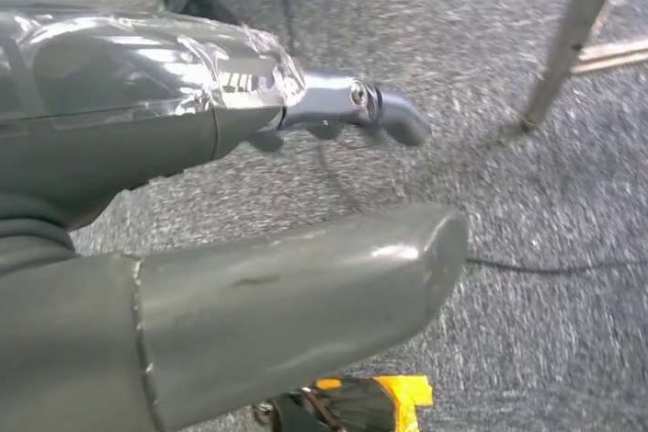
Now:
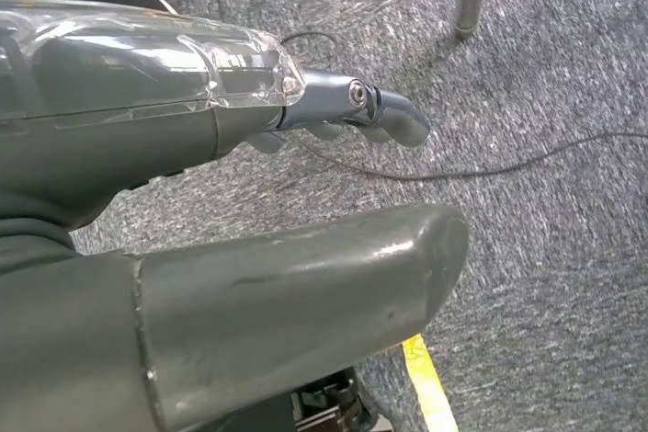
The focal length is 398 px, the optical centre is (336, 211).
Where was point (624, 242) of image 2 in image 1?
out of view
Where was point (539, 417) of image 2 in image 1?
out of view
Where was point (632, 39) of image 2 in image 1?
out of view
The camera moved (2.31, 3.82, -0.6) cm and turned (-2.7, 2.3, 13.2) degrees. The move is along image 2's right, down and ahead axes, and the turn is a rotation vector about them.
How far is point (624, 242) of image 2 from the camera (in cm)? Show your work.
In image 1: out of view, so can't triangulate
Estimated depth ≈ 39.1 cm
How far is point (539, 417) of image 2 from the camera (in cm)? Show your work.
In image 1: out of view, so can't triangulate
Estimated depth ≈ 40.3 cm
